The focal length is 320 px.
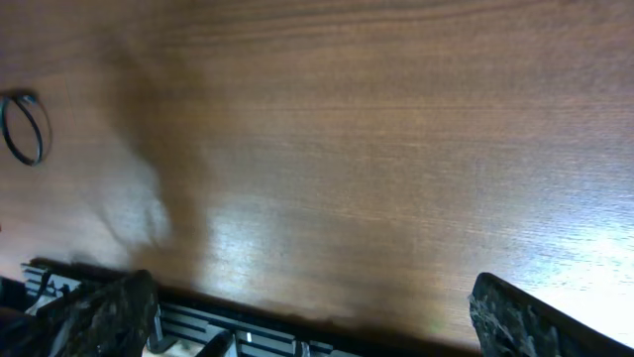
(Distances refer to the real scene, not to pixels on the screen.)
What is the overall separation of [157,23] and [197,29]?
0.197 feet

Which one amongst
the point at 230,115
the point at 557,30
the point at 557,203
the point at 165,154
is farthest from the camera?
the point at 165,154

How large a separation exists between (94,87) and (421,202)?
0.445m

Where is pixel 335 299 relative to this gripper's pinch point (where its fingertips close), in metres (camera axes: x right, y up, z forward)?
(0.024, -0.103, 0.267)

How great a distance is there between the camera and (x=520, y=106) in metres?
0.253

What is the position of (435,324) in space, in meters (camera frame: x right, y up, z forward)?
(0.122, -0.149, 0.323)

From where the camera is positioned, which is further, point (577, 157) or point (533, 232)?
point (533, 232)

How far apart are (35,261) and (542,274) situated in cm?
79.7

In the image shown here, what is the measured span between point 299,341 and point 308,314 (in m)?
0.030

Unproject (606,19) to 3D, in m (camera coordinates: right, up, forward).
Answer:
(0.203, 0.109, 0.222)

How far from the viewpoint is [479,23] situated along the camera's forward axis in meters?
0.250

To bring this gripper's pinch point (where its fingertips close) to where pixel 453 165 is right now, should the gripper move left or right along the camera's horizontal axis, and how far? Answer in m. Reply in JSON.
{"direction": "right", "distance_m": 0.122}

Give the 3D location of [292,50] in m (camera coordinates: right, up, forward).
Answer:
(-0.021, 0.124, 0.314)

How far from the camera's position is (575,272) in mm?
264

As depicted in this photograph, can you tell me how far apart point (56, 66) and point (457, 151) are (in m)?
0.538

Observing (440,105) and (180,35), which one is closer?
(440,105)

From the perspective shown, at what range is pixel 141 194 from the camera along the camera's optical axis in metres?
0.446

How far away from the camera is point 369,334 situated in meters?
0.355

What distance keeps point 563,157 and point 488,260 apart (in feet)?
0.346

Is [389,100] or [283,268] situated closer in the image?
[389,100]

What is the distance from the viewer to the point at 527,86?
0.248 m

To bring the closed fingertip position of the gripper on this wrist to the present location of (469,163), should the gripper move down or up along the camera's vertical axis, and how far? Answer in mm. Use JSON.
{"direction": "up", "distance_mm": 47}

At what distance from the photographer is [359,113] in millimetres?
303

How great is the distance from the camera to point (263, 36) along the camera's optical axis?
0.323 m

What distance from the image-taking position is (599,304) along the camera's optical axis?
0.263m

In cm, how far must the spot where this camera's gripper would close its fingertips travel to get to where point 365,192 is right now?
23.0

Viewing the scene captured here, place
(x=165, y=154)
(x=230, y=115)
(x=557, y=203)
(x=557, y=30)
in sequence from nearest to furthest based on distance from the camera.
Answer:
(x=557, y=30), (x=557, y=203), (x=230, y=115), (x=165, y=154)
